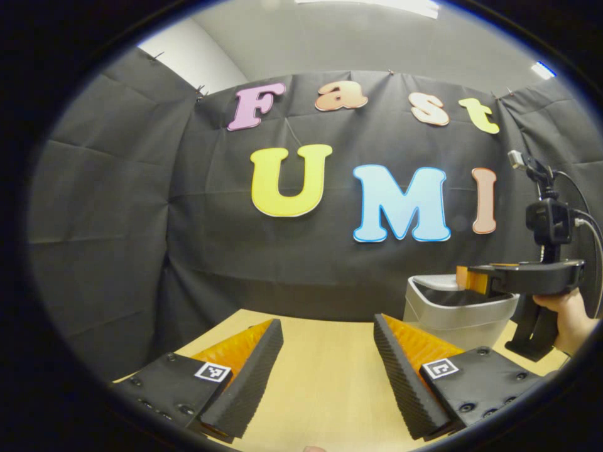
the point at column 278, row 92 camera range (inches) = 25.8
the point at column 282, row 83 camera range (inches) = 25.5
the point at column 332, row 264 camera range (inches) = 23.2
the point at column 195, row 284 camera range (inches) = 26.9
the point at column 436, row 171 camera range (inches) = 20.0
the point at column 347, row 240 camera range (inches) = 22.9
